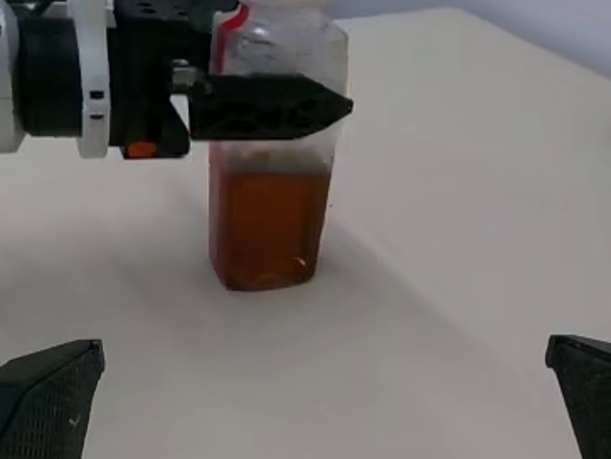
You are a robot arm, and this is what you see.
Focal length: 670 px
Q: Which lies at the greater depth: the surface at [177, 355] or the surface at [7, 54]?
A: surface at [177, 355]
Q: Give the depth of the drink relative to the camera. [inches] Number only.
A: 13.3
Q: Please compare the surface at [120, 305] and the surface at [224, 49] and say which is nearer to the camera.
A: surface at [224, 49]
